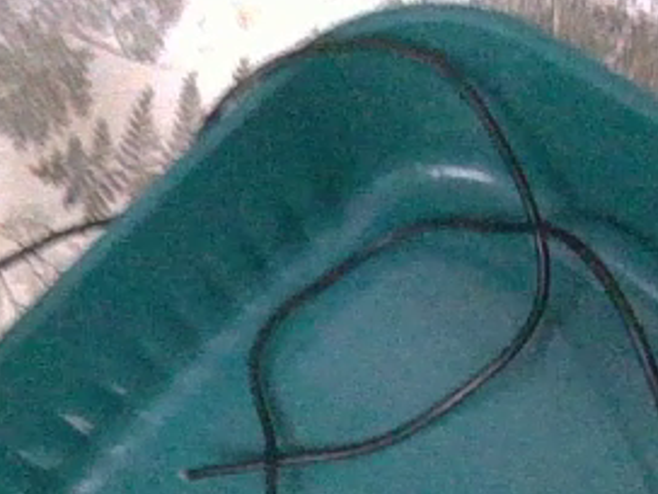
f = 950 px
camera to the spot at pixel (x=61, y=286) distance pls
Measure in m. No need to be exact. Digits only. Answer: 0.24
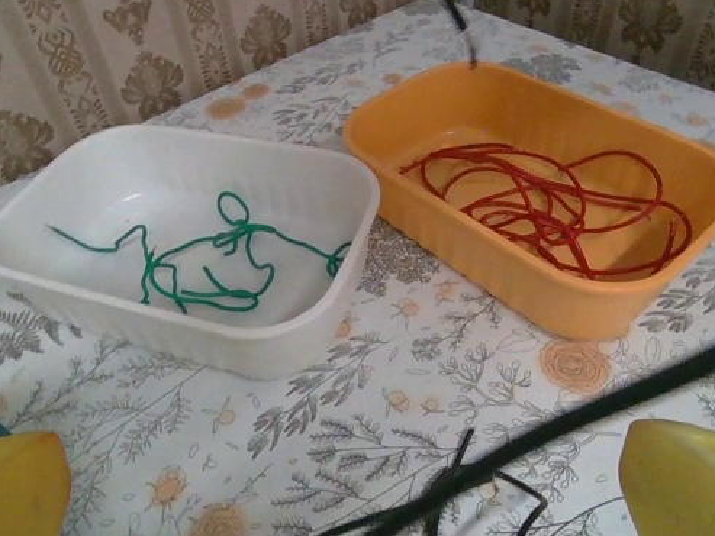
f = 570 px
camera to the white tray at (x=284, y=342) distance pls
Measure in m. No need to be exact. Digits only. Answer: 0.30
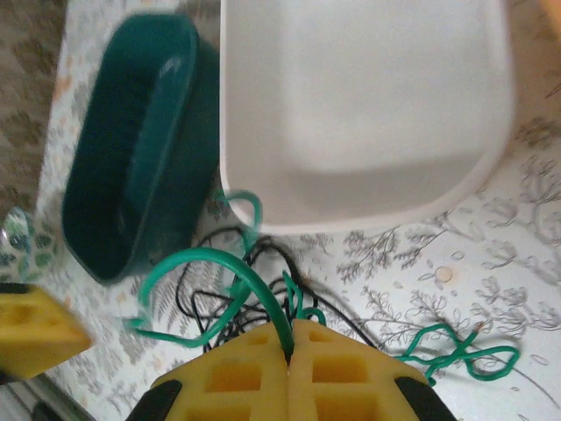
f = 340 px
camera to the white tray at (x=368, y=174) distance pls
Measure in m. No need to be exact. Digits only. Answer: 0.23
